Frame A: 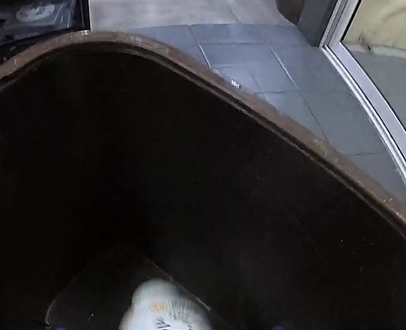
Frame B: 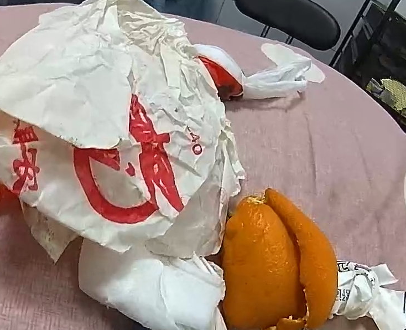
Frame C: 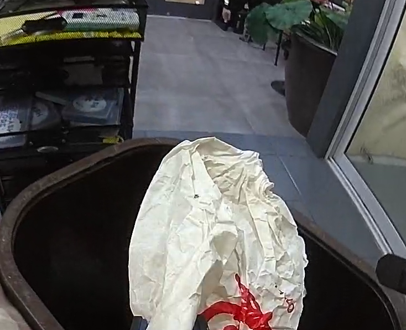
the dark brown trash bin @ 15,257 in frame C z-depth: 0.192 m
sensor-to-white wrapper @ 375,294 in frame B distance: 0.162 m
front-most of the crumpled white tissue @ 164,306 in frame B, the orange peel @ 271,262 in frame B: the crumpled white tissue
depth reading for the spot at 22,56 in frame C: 0.608 m
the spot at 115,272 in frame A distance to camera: 0.398 m
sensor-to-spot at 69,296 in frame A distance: 0.377 m
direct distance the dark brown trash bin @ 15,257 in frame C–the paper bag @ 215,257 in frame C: 0.145 m
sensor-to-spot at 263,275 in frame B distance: 0.136 m
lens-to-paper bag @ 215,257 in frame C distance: 0.126 m
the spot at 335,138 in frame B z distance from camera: 0.235 m
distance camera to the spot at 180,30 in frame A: 1.403 m
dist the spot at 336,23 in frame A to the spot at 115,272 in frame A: 1.354 m
